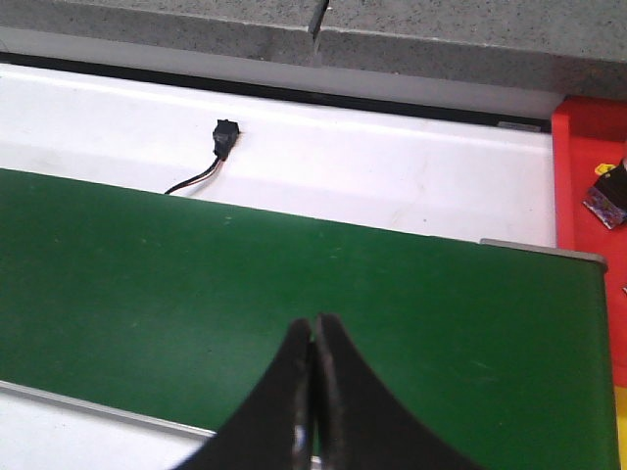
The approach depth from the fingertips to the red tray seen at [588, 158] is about 0.33 meters.
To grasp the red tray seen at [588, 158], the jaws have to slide right.
